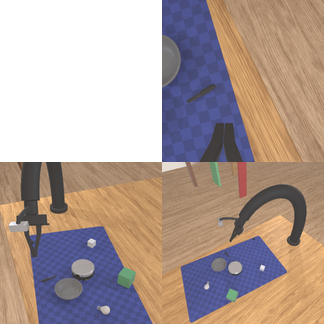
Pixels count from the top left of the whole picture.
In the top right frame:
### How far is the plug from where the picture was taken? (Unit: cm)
21

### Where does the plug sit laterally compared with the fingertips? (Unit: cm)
left: 4

